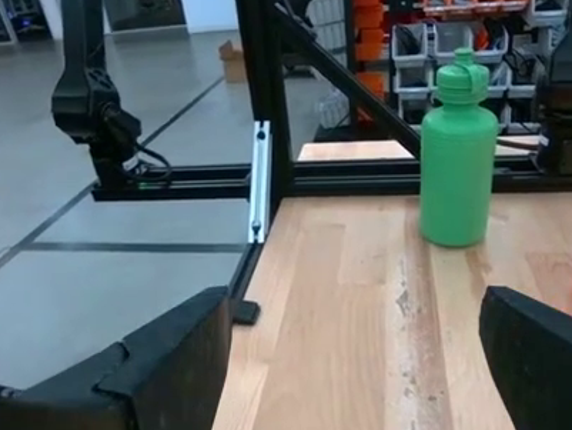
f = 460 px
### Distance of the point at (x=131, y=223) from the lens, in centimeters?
Approximately 231.0 cm

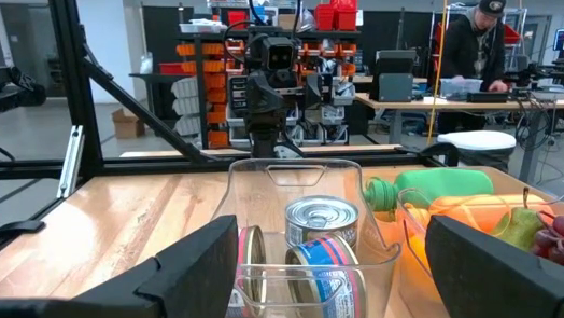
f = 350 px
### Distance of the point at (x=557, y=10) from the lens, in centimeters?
Approximately 473.6 cm

